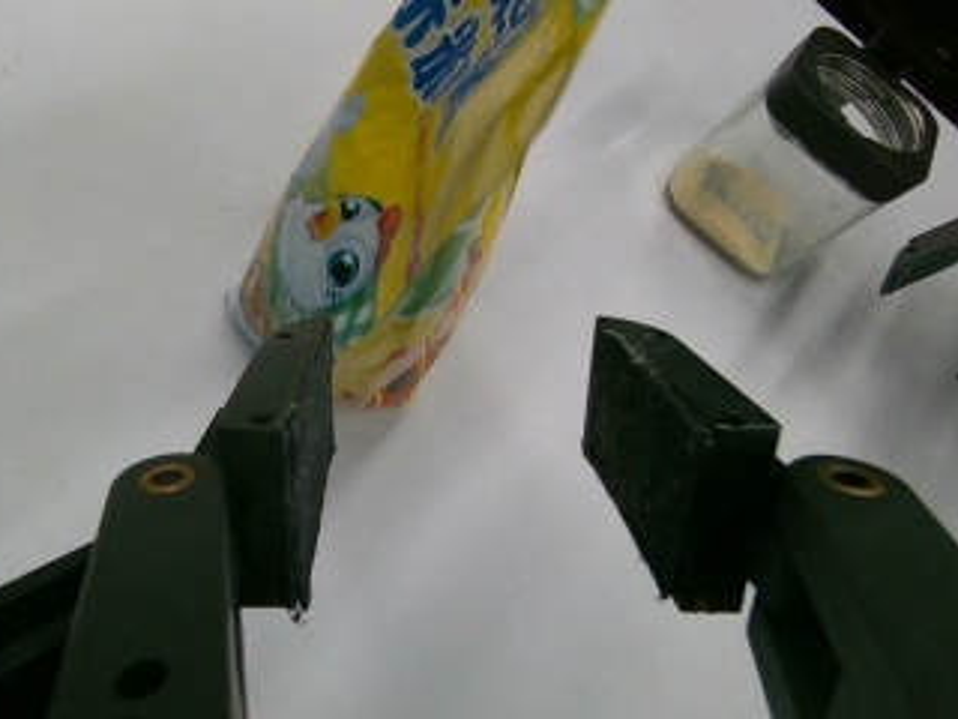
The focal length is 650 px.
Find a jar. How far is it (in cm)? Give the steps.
Location: (818, 151)
Opposite edges: (745, 102), (857, 219)
Apparent size = sqrt((857 - 745)**2 + (219 - 102)**2) = 162 px
Actual size ~ 7.1 cm
Distance = focal length * actual size / apparent size = 650 * 7.1 / 162 = 28.5 cm
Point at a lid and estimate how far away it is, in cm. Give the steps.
Location: (839, 85)
Opposite edges: (788, 61), (924, 179)
Apparent size = sqrt((924 - 788)**2 + (179 - 61)**2) = 180 px
Actual size ~ 7.4 cm
Distance = focal length * actual size / apparent size = 650 * 7.4 / 180 = 26.7 cm
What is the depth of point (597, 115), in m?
0.344
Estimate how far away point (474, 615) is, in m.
0.211
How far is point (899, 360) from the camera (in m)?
0.354
